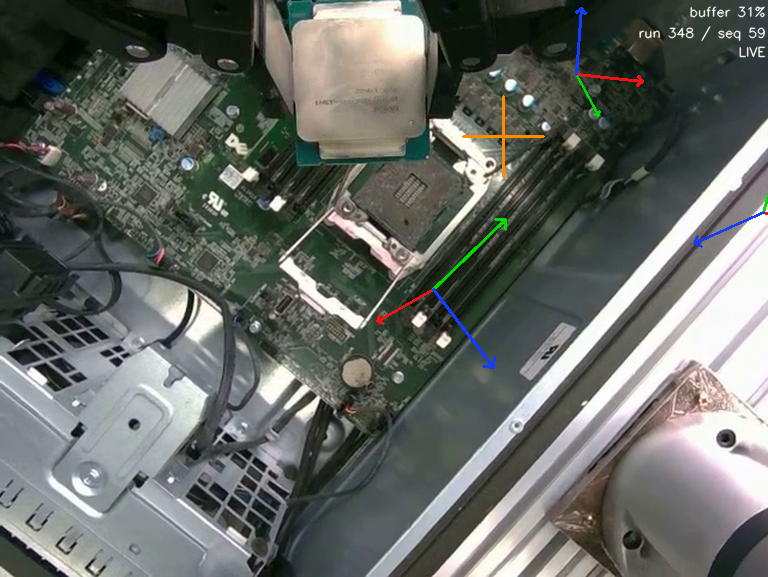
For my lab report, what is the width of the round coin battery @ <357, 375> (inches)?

0.8

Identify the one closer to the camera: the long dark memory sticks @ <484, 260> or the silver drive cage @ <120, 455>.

silver drive cage

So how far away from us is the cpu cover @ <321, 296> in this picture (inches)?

11.3

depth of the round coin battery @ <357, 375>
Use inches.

12.4

